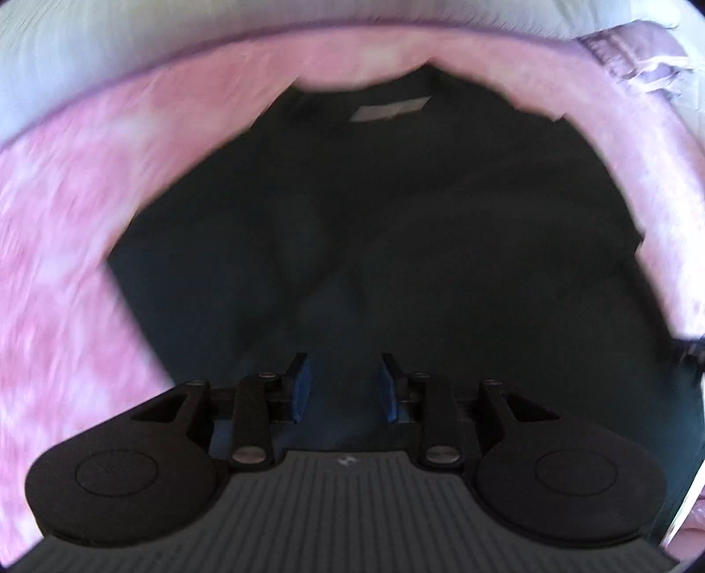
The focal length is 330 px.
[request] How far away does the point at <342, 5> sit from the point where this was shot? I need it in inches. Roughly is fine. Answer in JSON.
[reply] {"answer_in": 12}
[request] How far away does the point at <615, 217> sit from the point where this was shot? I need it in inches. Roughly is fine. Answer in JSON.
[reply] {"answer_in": 10}
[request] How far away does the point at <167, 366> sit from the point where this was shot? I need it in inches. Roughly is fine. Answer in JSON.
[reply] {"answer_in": 7}
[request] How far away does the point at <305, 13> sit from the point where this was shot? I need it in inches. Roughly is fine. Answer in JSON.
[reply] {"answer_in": 12}
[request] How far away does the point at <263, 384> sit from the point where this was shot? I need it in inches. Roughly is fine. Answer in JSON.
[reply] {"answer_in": 4}
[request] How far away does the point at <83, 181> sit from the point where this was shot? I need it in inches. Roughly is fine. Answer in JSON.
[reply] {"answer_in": 9}
